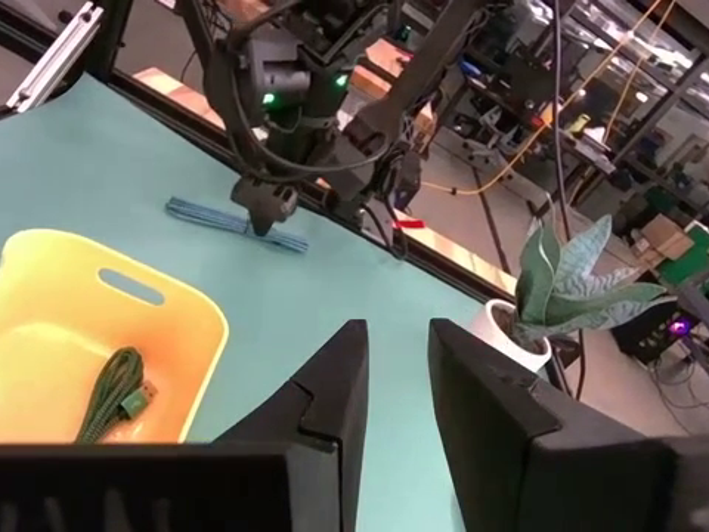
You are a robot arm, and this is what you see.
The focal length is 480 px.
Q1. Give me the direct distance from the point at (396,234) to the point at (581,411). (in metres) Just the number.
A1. 0.635

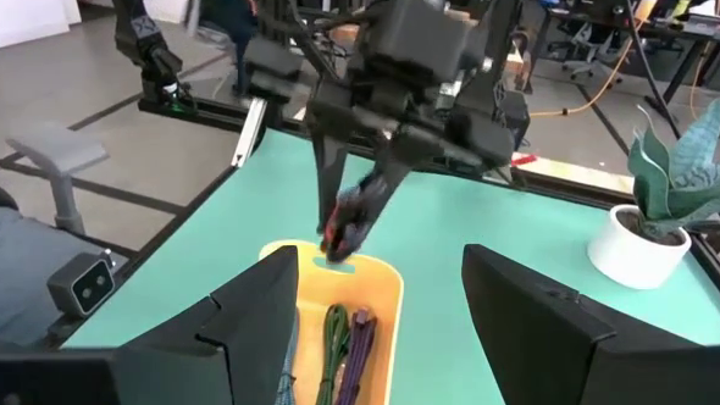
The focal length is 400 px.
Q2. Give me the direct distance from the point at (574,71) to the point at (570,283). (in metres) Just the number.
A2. 4.050

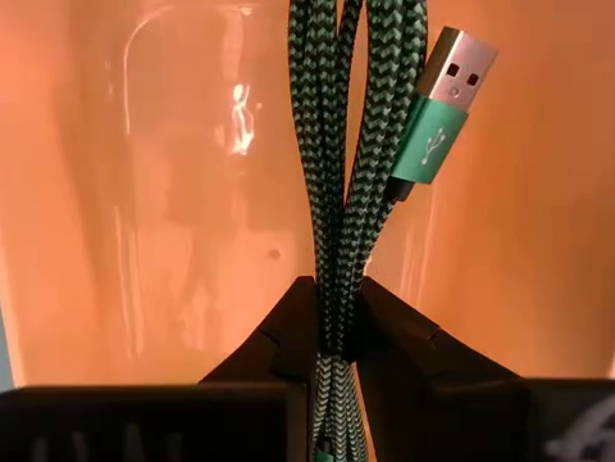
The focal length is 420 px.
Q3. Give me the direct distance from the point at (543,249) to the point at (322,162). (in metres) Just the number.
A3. 0.058

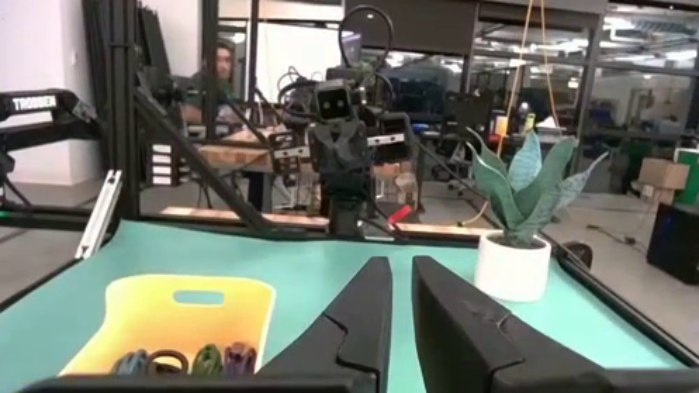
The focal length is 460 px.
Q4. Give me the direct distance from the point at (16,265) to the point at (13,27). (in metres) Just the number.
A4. 1.865

